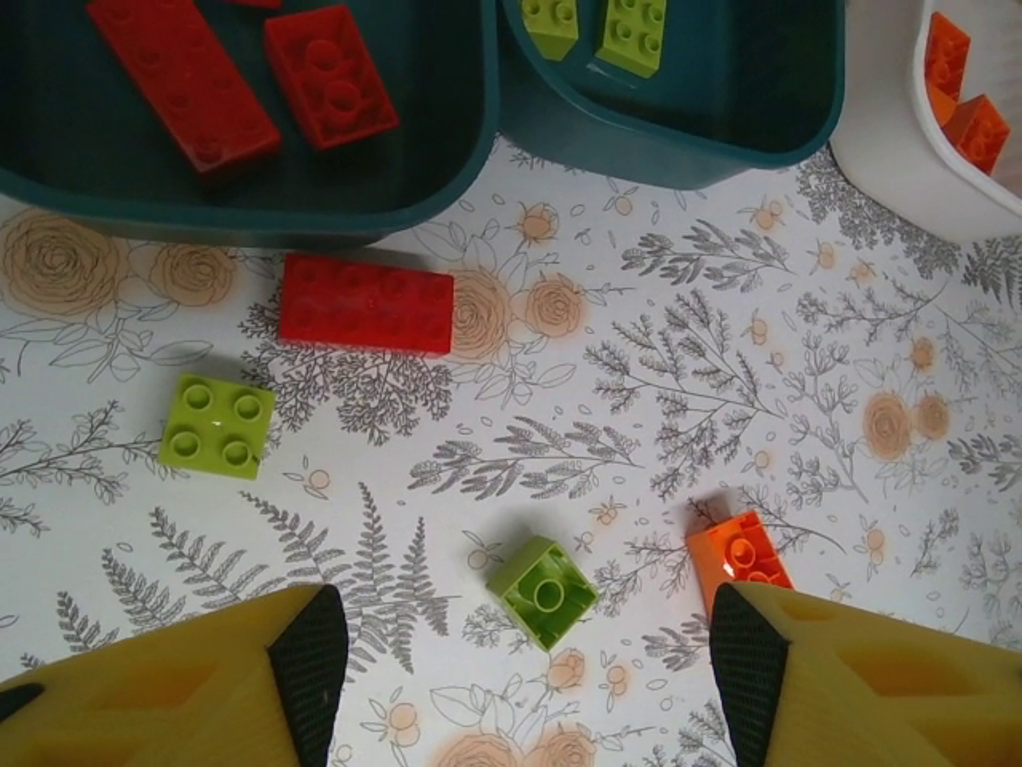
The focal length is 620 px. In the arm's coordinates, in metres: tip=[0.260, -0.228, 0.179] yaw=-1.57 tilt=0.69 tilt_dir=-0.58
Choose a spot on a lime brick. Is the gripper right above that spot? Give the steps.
Lime brick: pixel (216, 427)
Where the gripper would land: (354, 515)
Offset right in the picture ≈ -0.049 m
Offset up in the picture ≈ 0.034 m
Picture right, in the arm's axes = (cos(yaw), sin(yaw)) = (cos(-1.57), sin(-1.57)) = (0.001, -1.000)
Picture up, in the arm's axes = (-sin(yaw), cos(yaw)) = (1.000, 0.001)
Move = offset right × picture right + offset up × picture up = -0.049 × (0.001, -1.000) + 0.034 × (1.000, 0.001) = (0.034, 0.049) m
New position = tip + move = (0.260, -0.228) + (0.034, 0.049) = (0.294, -0.179) m
Length of the move = √(0.034² + 0.049²) = 0.060 m
Lined up (within 0.02 m)? 0.060 ≥ 0.02, so no
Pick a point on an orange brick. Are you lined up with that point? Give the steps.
Orange brick: pixel (738, 556)
Where the gripper would land: (354, 515)
Offset right in the picture ≈ 0.174 m
Offset up in the picture ≈ -0.028 m
Picture right, in the arm's axes = (cos(yaw), sin(yaw)) = (cos(-1.57), sin(-1.57)) = (0.001, -1.000)
Picture up, in the arm's axes = (-sin(yaw), cos(yaw)) = (1.000, 0.001)
Move = offset right × picture right + offset up × picture up = 0.174 × (0.001, -1.000) + (-0.028) × (1.000, 0.001) = (-0.028, -0.174) m
New position = tip + move = (0.260, -0.228) + (-0.028, -0.174) = (0.232, -0.402) m
Length of the move = √((-0.028)² + (-0.174)²) = 0.176 m
Lined up (within 0.02 m)? 0.176 ≥ 0.02, so no
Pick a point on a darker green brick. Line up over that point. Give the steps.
Darker green brick: pixel (545, 588)
Where the gripper would land: (354, 515)
Offset right in the picture ≈ 0.074 m
Offset up in the picture ≈ -0.032 m
Picture right, in the arm's axes = (cos(yaw), sin(yaw)) = (cos(-1.57), sin(-1.57)) = (0.001, -1.000)
Picture up, in the arm's axes = (-sin(yaw), cos(yaw)) = (1.000, 0.001)
Move = offset right × picture right + offset up × picture up = 0.074 × (0.001, -1.000) + (-0.032) × (1.000, 0.001) = (-0.032, -0.074) m
New position = tip + move = (0.260, -0.228) + (-0.032, -0.074) = (0.228, -0.302) m
Length of the move = √((-0.032)² + (-0.074)²) = 0.081 m
Lined up already (within 0.02 m)? 0.081 ≥ 0.02, so no
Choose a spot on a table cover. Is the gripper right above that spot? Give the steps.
Table cover: pixel (673, 368)
Where the gripper would land: (354, 515)
Offset right in the picture ≈ 0.153 m
Offset up in the picture ≈ 0.063 m
Picture right, in the arm's axes = (cos(yaw), sin(yaw)) = (cos(-1.57), sin(-1.57)) = (0.001, -1.000)
Picture up, in the arm's axes = (-sin(yaw), cos(yaw)) = (1.000, 0.001)
Move = offset right × picture right + offset up × picture up = 0.153 × (0.001, -1.000) + 0.063 × (1.000, 0.001) = (0.063, -0.153) m
New position = tip + move = (0.260, -0.228) + (0.063, -0.153) = (0.323, -0.381) m
Length of the move = √(0.063² + (-0.153)²) = 0.165 m
Lined up (within 0.02 m)? 0.165 ≥ 0.02, so no
